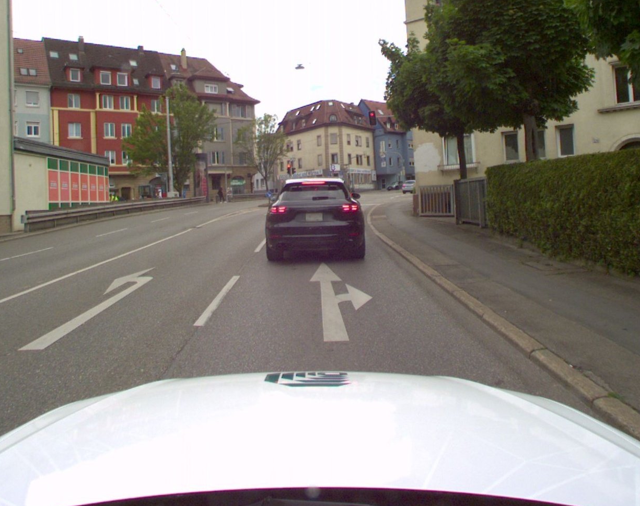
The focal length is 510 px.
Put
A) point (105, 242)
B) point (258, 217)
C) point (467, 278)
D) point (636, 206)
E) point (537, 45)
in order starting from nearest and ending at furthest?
1. point (636, 206)
2. point (467, 278)
3. point (537, 45)
4. point (105, 242)
5. point (258, 217)

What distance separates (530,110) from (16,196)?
2124cm

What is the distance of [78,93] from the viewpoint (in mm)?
56346

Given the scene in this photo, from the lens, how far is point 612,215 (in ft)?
21.2

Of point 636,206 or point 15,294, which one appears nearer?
point 636,206

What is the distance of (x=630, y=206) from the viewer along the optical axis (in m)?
6.07

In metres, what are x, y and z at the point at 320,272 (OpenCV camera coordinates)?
(-0.02, 0.29, 8.79)

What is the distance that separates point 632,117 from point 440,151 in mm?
6068

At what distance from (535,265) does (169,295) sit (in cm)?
551

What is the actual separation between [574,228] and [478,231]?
15.2 ft

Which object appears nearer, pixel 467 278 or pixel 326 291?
pixel 326 291

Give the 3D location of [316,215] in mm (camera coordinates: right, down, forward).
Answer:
(-83, -727, 9373)

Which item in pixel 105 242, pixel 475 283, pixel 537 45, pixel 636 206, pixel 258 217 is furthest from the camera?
pixel 258 217

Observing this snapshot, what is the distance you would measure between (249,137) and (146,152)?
987 inches

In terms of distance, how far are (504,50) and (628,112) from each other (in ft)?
30.0

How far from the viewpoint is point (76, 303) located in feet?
22.4

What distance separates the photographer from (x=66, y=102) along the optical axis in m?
55.6

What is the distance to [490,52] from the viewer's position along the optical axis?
824cm

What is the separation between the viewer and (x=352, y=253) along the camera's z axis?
395 inches

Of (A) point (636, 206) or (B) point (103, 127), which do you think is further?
(B) point (103, 127)

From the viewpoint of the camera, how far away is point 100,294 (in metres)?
7.41

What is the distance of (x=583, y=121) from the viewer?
16.0m

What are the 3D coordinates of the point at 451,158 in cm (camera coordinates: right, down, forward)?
(482, -352, 1871)
